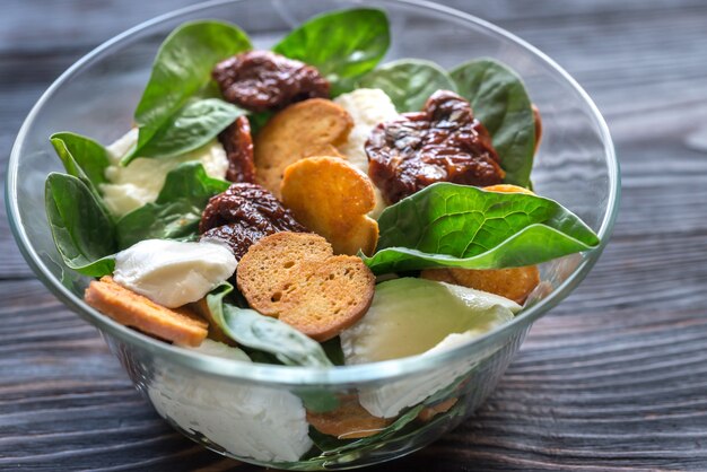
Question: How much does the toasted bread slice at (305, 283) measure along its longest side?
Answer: Roughly 4.2 centimeters

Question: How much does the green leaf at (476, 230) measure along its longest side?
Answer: Roughly 6.6 centimeters

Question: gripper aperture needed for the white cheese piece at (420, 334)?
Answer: Roughly 5.0 centimeters

